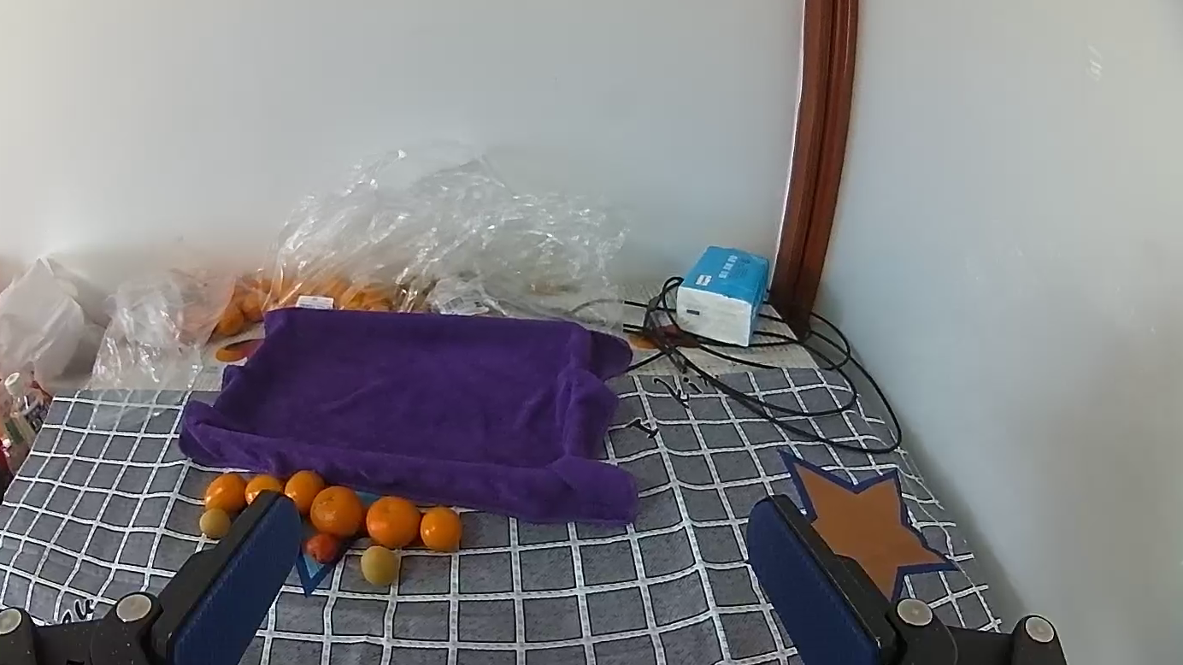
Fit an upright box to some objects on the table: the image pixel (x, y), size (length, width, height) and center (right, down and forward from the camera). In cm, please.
- small yellow-green fruit: [379, 565], [2.5, 1.9, 1.6], [-13.9, 16.1, 31.0] cm
- orange fruit: [392, 522], [3.3, 3.2, 2.4], [-13.8, 13.8, 33.8] cm
- orange fruit: [440, 527], [2.7, 2.5, 1.8], [-10.5, 14.1, 34.2] cm
- orange fruit: [338, 511], [3.7, 3.1, 2.5], [-18.2, 13.5, 33.7] cm

